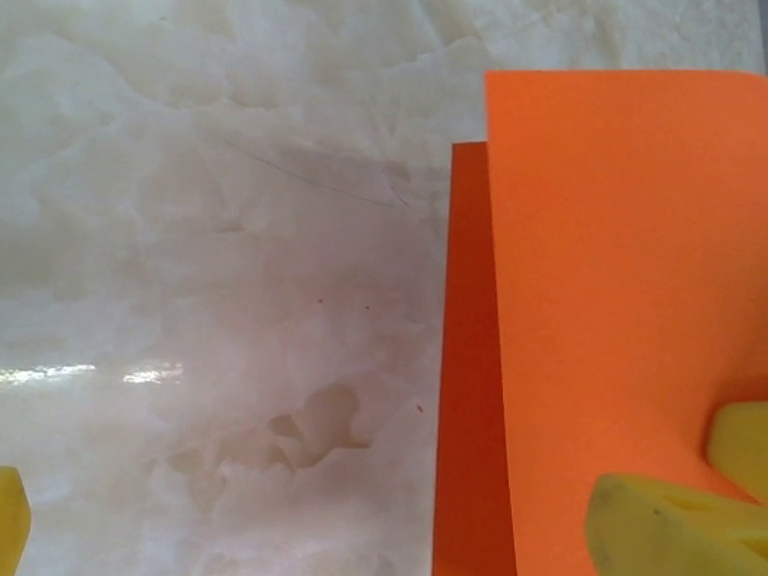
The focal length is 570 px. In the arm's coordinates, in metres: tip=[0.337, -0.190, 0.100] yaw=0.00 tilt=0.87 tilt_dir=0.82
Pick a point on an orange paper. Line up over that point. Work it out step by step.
Orange paper: pixel (654, 270)
Spot straight below the gripper: (118, 443)
Gap right in the image ≈ 0.088 m
Gap up in the image ≈ 0.046 m
Image right, in the arm's axes = (cos(yaw), sin(yaw)) = (cos(0.00), sin(0.00)) = (1.000, 0.000)
Image up, in the arm's axes = (-sin(yaw), cos(yaw)) = (0.000, 1.000)
Move = gap right × image right + gap up × image up = 0.088 × (1.000, 0.000) + 0.046 × (0.000, 1.000) = (0.088, 0.046) m
New position = tip + move = (0.337, -0.190) + (0.088, 0.046) = (0.425, -0.144) m
Length of the move = √(0.088² + 0.046²) = 0.099 m
Lined up to begin with (within 0.02 m)? 0.099 ≥ 0.02, so no
